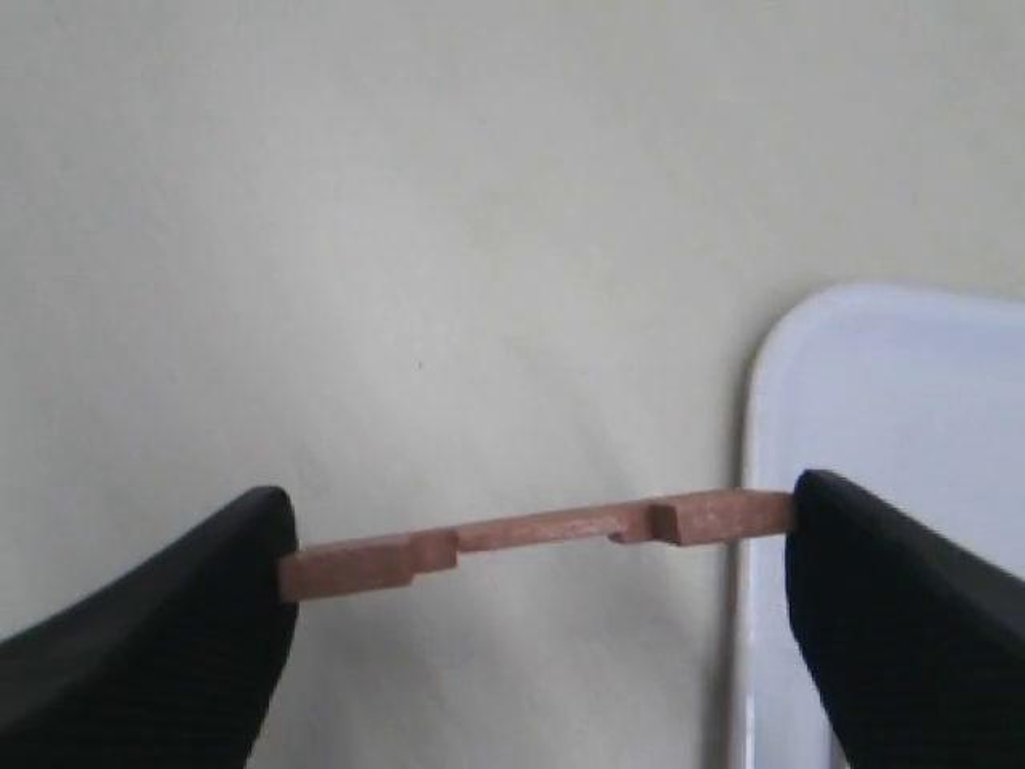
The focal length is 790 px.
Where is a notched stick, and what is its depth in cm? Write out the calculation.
Location: (537, 531)
Endpoints: (279, 577), (789, 505)
Size in pixels = √((789 - 279)² + (577 - 505)²) = 515 px
Physical size ≈ 7.2 cm
Distance from the camera = focal length · physical size / size in pixels = 790 · 7.2 / 515 = 11.0 cm
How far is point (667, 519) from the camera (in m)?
0.108
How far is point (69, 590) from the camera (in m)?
0.167
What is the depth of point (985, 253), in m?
0.215
